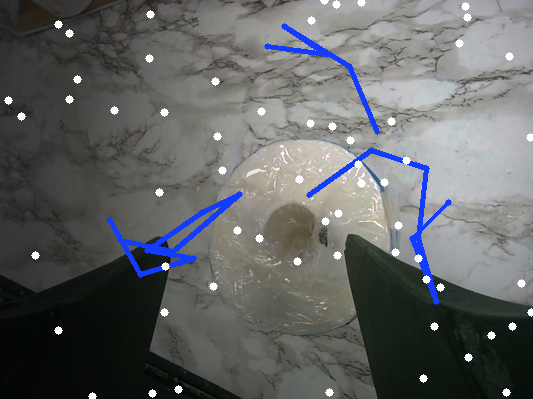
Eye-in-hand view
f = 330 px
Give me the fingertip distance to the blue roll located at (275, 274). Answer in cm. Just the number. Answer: 4.0
